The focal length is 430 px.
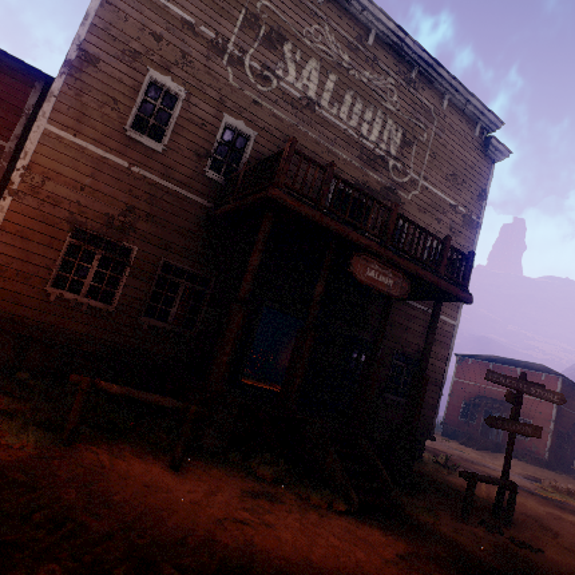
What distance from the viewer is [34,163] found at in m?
8.52

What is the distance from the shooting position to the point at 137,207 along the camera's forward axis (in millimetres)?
9589

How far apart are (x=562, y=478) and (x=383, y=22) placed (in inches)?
1140

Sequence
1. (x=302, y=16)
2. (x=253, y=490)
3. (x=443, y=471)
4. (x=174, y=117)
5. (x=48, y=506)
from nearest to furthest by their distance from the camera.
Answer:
(x=48, y=506)
(x=253, y=490)
(x=174, y=117)
(x=302, y=16)
(x=443, y=471)

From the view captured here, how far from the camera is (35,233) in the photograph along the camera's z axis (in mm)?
8545

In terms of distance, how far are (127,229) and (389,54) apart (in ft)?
33.4

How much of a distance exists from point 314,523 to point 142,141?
836cm

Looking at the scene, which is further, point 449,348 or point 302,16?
point 449,348

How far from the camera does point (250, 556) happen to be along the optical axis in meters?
4.25

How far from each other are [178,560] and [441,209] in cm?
1397

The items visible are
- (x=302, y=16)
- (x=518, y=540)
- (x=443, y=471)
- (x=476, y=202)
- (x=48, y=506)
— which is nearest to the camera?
(x=48, y=506)

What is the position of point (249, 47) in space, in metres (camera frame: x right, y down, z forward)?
(-1.01, -6.30, 11.06)

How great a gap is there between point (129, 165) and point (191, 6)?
434cm

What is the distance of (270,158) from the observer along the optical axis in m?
8.67

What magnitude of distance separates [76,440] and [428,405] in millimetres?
11926

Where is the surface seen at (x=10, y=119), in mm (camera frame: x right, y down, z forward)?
(-7113, -4308, 10676)

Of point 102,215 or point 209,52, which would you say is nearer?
point 102,215

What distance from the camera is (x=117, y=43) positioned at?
9311mm

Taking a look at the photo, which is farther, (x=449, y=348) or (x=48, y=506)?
(x=449, y=348)

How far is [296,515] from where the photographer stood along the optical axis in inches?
228

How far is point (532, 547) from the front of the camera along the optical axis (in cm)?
819

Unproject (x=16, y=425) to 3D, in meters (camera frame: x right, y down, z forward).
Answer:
(-3.47, 1.76, 5.41)

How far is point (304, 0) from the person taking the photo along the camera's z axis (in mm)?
11938
